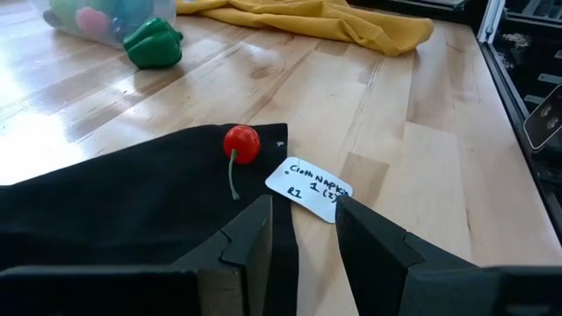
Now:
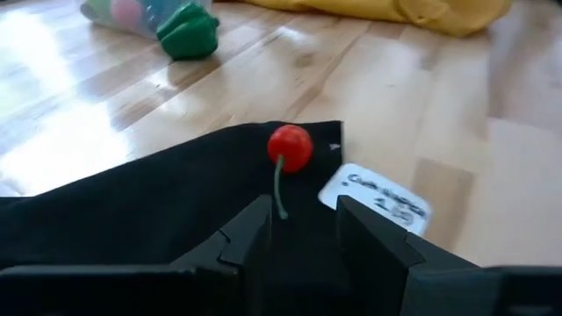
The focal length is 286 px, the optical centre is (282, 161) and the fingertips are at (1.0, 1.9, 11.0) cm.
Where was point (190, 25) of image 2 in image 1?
[155, 39]
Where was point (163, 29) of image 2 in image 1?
[130, 41]
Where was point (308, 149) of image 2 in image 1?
[257, 145]
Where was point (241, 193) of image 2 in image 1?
[200, 180]
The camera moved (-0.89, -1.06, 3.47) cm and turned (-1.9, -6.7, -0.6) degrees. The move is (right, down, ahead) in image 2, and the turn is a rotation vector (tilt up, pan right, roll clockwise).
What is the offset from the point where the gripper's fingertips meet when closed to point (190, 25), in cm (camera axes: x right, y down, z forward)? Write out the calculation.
In image 1: (155, 39)
Lens distortion: small
Corrected for the turn = (155, 39) rotated by (1.9, 6.7, 0.6) degrees = (193, 32)
Shift in y = 32 − 25 = 7 px, too small to triangulate
Depth ≈ 24.7 cm
Right of the camera ≈ -8.1 cm
Down from the camera ≈ -11.8 cm
From the fingertips = (right, down, depth) − fingertips = (-8.1, -11.8, 24.7) − (1.0, 1.9, 11.0) = (-9.1, -13.7, 13.7) cm
Would the fingertips close on that exact spot? no
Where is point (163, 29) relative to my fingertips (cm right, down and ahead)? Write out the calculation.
In image 1: (130, 41)
Lens distortion: small
Corrected for the turn = (130, 41) rotated by (1.9, 6.7, 0.6) degrees = (170, 35)
Shift in x = 170 − 163 = 7 px, too small to triangulate
Depth ≈ 25.1 cm
Right of the camera ≈ -10.6 cm
Down from the camera ≈ -11.7 cm
From the fingertips = (right, down, depth) − fingertips = (-10.6, -11.7, 25.1) − (1.0, 1.9, 11.0) = (-11.6, -13.6, 14.1) cm
Would the fingertips close on that exact spot? no
